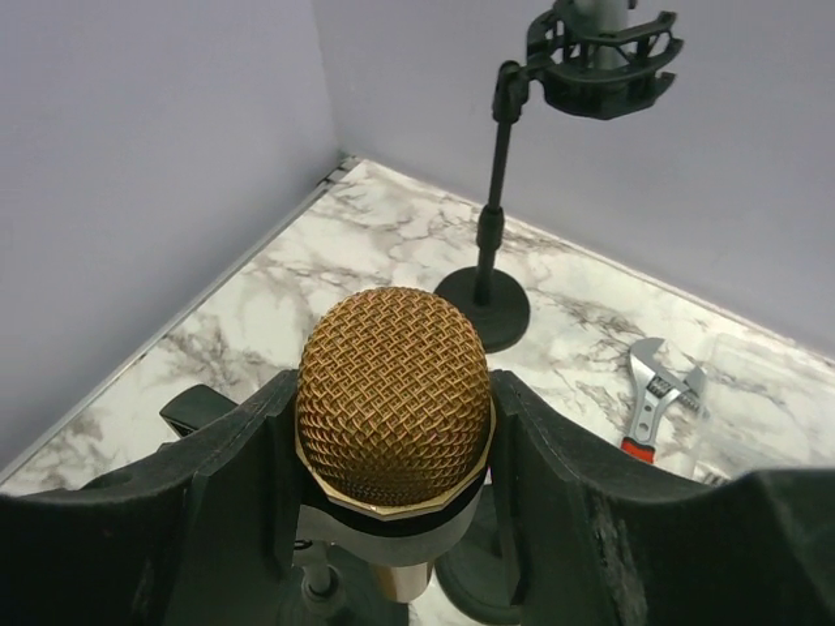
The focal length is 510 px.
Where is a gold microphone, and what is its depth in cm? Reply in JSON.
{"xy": [395, 417], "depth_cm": 10.3}
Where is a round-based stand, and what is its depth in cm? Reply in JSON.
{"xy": [500, 322], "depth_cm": 54.5}
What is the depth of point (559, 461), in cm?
8.1
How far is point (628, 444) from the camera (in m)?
0.469
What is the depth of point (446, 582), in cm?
40.8
